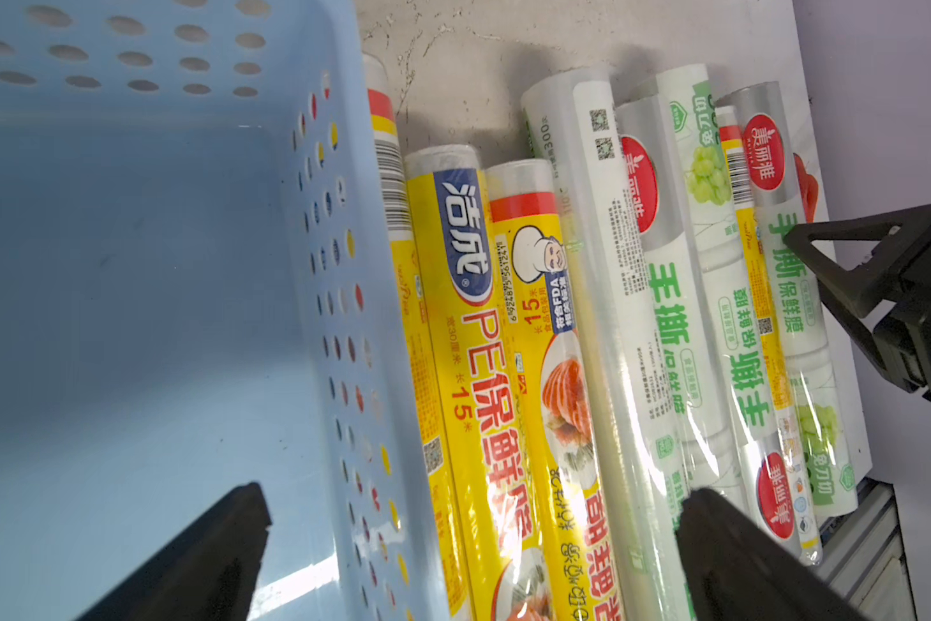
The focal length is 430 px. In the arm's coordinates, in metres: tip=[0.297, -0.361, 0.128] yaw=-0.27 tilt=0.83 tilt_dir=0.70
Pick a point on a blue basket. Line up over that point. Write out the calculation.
Blue basket: at (141, 334)
Where the gripper would land: (419, 475)
Offset right in the picture ≈ -0.075 m
Offset up in the picture ≈ 0.038 m
Picture right, in the arm's axes = (cos(yaw), sin(yaw)) = (cos(-0.27), sin(-0.27)) = (0.964, -0.267)
Picture up, in the arm's axes = (-sin(yaw), cos(yaw)) = (0.267, 0.964)
Move = offset right × picture right + offset up × picture up = -0.075 × (0.964, -0.267) + 0.038 × (0.267, 0.964) = (-0.062, 0.057) m
Goal = tip + move = (0.297, -0.361) + (-0.062, 0.057) = (0.235, -0.304) m
Length of the move = √((-0.062)² + 0.057²) = 0.084 m
Lined up already (within 0.02 m)? 0.084 ≥ 0.02, so no
